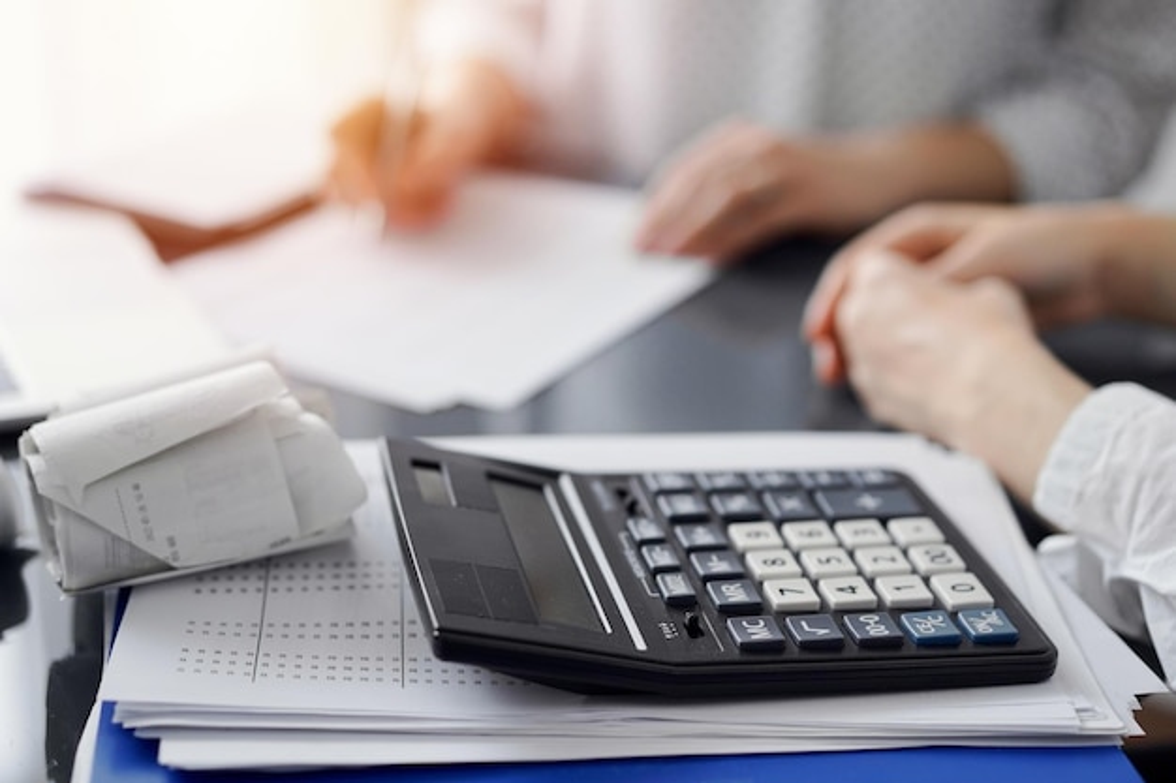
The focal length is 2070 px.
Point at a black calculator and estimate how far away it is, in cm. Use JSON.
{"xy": [701, 581], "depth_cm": 60.5}
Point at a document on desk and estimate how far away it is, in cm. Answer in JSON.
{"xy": [416, 705], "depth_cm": 56.1}
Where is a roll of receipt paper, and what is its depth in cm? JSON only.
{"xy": [186, 481], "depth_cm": 60.1}
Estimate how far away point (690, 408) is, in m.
0.788
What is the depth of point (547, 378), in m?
0.811
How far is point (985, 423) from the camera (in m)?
0.735
